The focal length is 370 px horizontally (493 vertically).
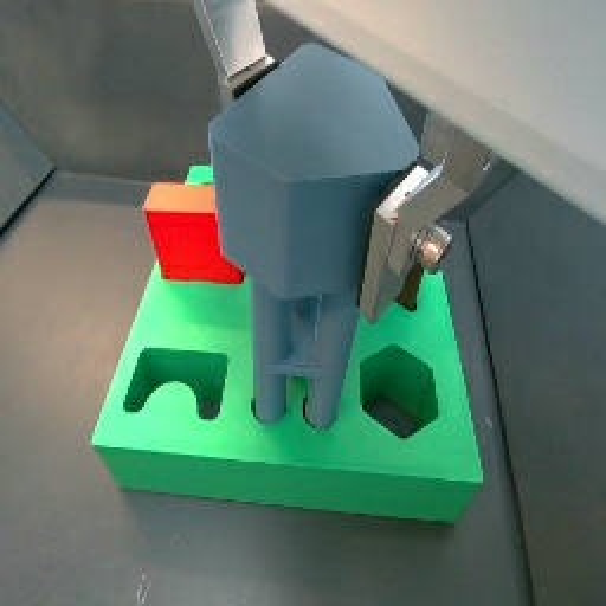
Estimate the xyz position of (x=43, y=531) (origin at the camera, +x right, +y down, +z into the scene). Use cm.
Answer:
(-16.6, 11.3, 24.0)

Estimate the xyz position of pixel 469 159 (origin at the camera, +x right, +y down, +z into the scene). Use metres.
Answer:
(0.044, -0.028, 0.094)

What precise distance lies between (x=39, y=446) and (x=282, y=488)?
18.6 cm

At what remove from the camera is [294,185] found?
0.118 m

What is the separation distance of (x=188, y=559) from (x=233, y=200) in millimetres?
182

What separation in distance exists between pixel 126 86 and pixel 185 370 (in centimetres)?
27.9

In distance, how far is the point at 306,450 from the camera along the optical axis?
21.6cm

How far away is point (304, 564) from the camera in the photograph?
230mm

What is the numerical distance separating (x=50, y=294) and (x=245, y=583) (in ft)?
0.899

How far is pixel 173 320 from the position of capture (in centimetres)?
26.8

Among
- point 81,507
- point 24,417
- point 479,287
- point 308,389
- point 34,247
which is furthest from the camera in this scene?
point 34,247

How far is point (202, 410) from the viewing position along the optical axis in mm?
284

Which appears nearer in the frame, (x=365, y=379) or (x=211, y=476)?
(x=211, y=476)

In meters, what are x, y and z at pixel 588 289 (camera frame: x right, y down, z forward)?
(0.212, -0.007, 0.265)

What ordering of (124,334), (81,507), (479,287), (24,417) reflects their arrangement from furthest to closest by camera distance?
(479,287)
(124,334)
(24,417)
(81,507)

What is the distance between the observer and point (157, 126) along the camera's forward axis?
0.419 m

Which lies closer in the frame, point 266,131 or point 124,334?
point 266,131

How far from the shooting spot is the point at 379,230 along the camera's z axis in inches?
4.63

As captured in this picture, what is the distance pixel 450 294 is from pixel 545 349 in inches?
3.61

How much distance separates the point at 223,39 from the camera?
0.134m

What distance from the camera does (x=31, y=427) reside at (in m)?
0.279

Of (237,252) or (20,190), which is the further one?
(20,190)

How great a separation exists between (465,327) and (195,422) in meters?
0.239
